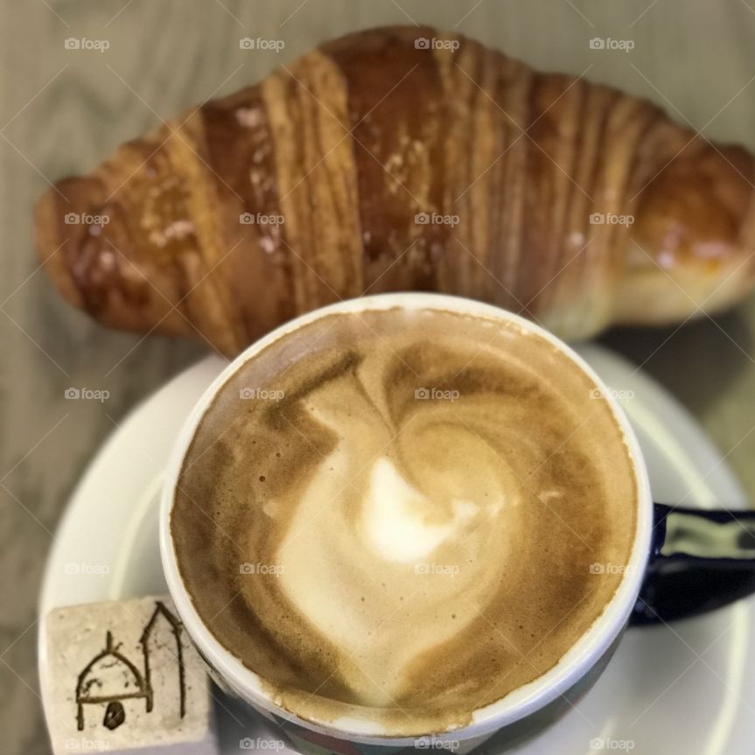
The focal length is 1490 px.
Tell me how far into the scene the coffee cup @ (415, 513) sits, measured from the camera.
(A) 17.2 cm
(B) 44.7 cm
(C) 27.8 cm

(C) 27.8 cm

Is it the navy blue cup handle @ (710, 560) or the golden brown pastry @ (411, 201) that's closer to the camera?
(A) the navy blue cup handle
(B) the golden brown pastry

(A) the navy blue cup handle

With the gripper opened to 4 cm, will the cup rim @ (488, 712) fit between the fingers?
(A) Yes
(B) No

(B) No

